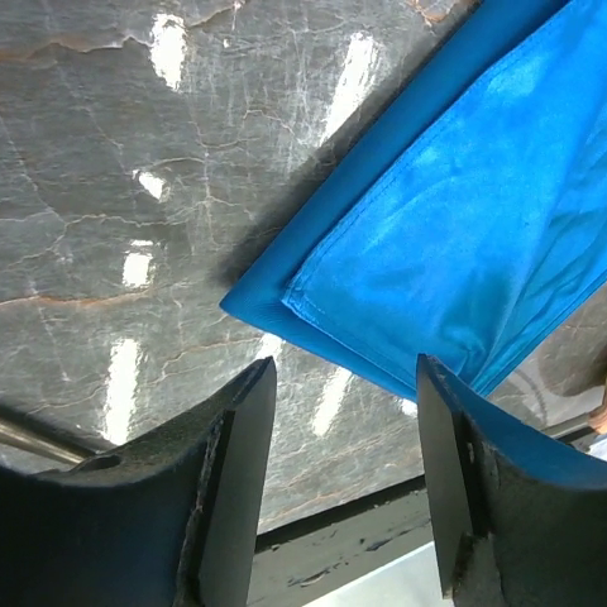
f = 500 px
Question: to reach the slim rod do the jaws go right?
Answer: nope

